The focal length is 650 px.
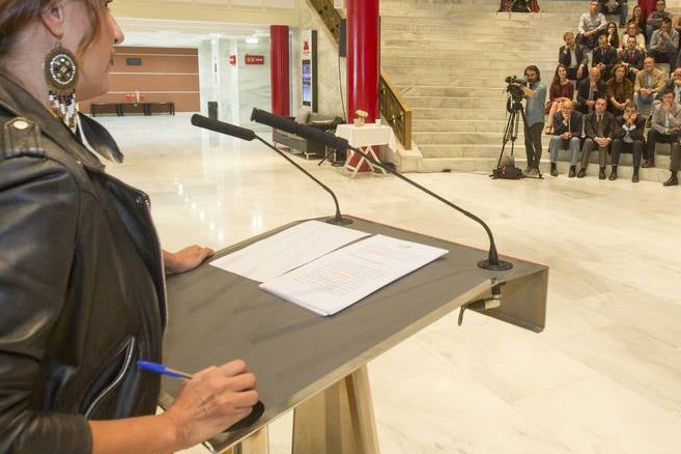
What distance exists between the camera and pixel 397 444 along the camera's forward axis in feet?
8.09

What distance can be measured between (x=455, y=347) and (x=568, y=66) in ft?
24.6

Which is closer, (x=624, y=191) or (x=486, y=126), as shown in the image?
(x=624, y=191)

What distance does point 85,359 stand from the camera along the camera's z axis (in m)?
0.80

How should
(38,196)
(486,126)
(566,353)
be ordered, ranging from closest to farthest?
1. (38,196)
2. (566,353)
3. (486,126)

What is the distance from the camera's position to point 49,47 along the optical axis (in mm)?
836

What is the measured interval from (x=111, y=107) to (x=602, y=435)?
21305 millimetres

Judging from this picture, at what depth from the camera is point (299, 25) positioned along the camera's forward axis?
12.9 metres

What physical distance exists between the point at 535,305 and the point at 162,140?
12663 mm

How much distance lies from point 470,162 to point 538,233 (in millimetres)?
3972

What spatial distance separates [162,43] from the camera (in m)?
19.9

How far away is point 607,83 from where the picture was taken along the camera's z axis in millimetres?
8708

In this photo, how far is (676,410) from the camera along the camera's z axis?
2.50 meters

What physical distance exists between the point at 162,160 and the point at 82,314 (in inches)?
382

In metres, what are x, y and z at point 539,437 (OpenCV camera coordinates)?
(0.76, 0.80, 2.42)

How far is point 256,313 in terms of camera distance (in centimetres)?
109

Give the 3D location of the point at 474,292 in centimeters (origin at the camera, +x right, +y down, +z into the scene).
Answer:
(23, 11, 109)

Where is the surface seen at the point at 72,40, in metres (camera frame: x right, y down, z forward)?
(-0.31, -0.23, 0.85)

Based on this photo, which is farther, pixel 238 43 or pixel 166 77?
pixel 166 77

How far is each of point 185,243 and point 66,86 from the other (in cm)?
432

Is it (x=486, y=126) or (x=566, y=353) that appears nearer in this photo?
(x=566, y=353)

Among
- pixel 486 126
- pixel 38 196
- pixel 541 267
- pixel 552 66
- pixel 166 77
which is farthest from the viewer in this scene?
pixel 166 77

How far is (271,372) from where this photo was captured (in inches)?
35.1
